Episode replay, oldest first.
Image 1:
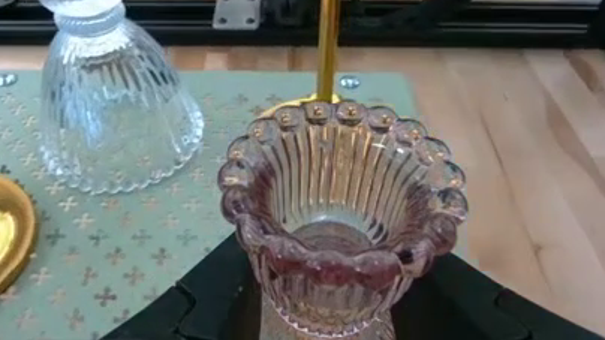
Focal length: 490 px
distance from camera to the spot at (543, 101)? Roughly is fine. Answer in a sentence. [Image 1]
The depth is 46 cm.

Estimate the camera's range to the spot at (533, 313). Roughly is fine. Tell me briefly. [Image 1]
7 cm or so.

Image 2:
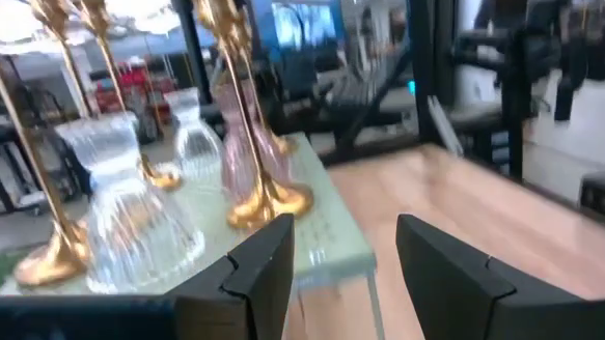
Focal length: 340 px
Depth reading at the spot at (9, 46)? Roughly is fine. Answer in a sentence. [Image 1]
The spot at (9, 46) sits about 50 cm away.

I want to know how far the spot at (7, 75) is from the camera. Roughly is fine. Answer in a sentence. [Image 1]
I'd estimate 23 cm.

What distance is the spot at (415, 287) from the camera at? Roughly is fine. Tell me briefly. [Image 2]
Estimated at 9 cm.

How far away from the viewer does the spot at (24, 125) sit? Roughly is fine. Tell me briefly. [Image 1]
Around 21 cm.

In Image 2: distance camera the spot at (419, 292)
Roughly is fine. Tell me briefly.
Estimated at 9 cm.

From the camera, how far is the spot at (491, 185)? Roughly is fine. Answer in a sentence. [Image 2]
Its depth is about 50 cm.

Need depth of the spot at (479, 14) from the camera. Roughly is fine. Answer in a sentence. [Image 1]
Its depth is about 54 cm.

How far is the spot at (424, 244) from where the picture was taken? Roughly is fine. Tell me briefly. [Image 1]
7 cm.

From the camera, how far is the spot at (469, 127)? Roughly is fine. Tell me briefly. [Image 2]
About 73 cm from the camera.

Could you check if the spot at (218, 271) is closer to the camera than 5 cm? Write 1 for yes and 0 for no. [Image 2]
0

